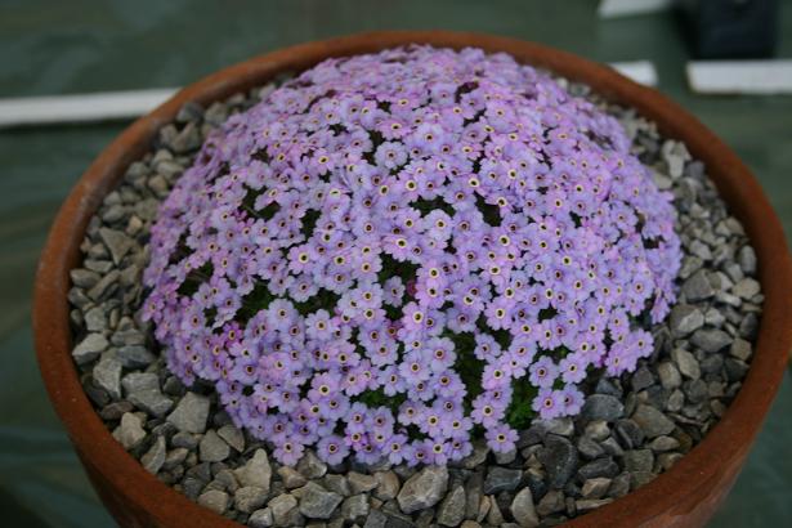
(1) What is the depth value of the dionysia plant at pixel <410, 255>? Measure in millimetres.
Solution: about 475 millimetres
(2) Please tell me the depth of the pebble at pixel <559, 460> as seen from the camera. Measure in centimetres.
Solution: about 48.7 centimetres
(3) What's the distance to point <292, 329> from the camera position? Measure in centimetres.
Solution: about 48.1 centimetres
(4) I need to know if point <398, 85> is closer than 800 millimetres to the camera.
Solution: yes
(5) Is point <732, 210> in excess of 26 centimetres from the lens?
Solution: yes
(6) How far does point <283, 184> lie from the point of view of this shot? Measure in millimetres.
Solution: about 497 millimetres
